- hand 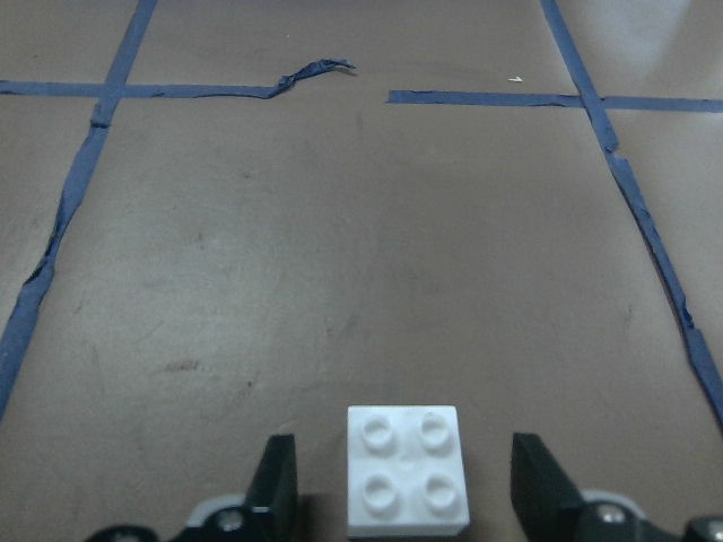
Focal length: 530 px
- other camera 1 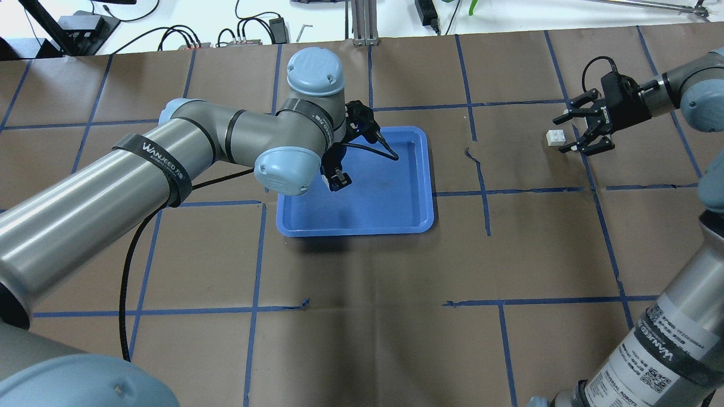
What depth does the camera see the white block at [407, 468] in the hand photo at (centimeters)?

14.0

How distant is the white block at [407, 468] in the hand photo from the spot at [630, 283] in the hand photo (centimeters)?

12.4

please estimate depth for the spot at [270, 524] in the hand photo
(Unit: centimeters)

12.6

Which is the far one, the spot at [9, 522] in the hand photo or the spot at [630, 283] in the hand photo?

spot at [630, 283] in the hand photo

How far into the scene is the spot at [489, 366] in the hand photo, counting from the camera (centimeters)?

18.3

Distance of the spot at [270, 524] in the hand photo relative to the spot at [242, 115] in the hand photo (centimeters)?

18.8

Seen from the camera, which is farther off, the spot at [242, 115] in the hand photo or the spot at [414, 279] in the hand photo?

spot at [242, 115] in the hand photo

